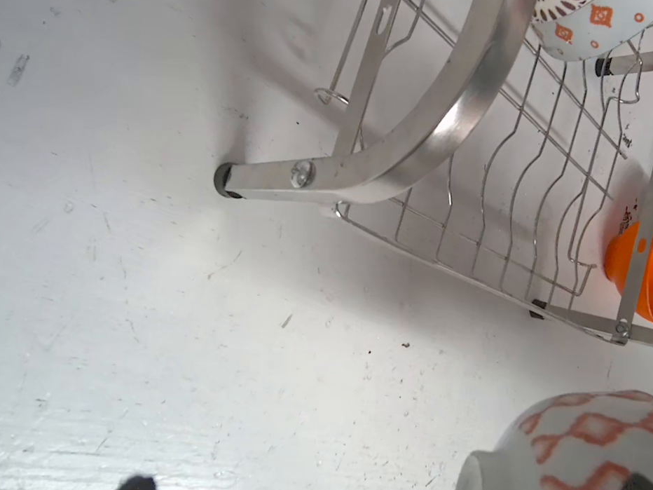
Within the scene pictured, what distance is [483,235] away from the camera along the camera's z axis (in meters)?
0.359

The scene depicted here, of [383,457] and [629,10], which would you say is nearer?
[629,10]

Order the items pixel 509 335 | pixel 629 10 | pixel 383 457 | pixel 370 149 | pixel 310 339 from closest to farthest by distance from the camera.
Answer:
1. pixel 370 149
2. pixel 629 10
3. pixel 310 339
4. pixel 383 457
5. pixel 509 335

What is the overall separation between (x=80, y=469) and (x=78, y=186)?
0.114 metres

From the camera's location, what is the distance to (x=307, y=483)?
11.63 inches

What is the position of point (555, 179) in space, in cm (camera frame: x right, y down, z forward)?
(20.9, -5.6, 40.6)

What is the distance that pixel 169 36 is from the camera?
21.5 cm

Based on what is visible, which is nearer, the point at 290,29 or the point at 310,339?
the point at 290,29

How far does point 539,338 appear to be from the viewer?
16.79 inches

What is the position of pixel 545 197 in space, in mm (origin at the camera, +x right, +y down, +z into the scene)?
(197, -40, 402)

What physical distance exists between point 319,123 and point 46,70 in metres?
0.124

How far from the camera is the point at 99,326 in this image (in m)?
0.218

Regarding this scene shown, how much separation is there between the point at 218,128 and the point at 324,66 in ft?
0.228

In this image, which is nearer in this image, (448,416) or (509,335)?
(448,416)

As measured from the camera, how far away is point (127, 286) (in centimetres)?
22.1

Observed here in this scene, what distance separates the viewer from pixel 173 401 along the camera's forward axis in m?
0.241

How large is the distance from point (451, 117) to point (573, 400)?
10.8cm

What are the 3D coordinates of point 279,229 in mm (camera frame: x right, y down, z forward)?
(-23, -8, 259)

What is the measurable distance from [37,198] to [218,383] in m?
0.115

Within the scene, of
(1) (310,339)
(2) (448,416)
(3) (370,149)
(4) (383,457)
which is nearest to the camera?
(3) (370,149)

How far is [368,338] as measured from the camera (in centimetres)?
30.7

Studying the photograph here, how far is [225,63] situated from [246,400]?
161 mm

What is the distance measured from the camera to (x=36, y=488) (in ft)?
0.705
